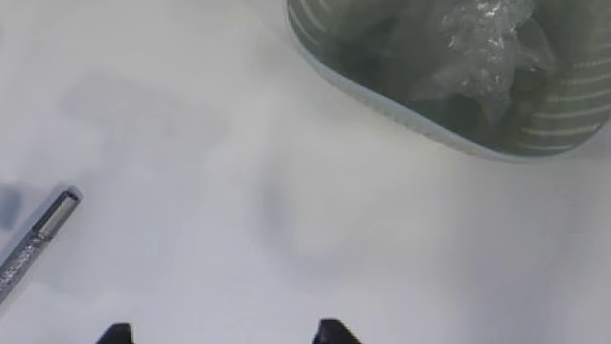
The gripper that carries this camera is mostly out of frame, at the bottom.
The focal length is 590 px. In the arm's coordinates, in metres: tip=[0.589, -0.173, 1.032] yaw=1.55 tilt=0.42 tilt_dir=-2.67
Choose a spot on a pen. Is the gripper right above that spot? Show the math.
Pen: at (0, 285)
Where the gripper would land: (295, 233)
Offset right in the image ≈ -0.187 m
Offset up in the image ≈ -0.034 m
Image right, in the arm's axes = (cos(yaw), sin(yaw)) = (cos(1.55), sin(1.55)) = (0.021, 1.000)
Image up, in the arm's axes = (-sin(yaw), cos(yaw)) = (-1.000, 0.021)
Move = offset right · image right + offset up · image up = -0.187 · (0.021, 1.000) + (-0.034) · (-1.000, 0.021) = (0.030, -0.188) m
New position = tip + move = (0.589, -0.173) + (0.030, -0.188) = (0.619, -0.361) m
Length of the move = √(0.030² + (-0.188)²) = 0.190 m
Lined up (within 0.02 m)? 0.190 ≥ 0.02, so no
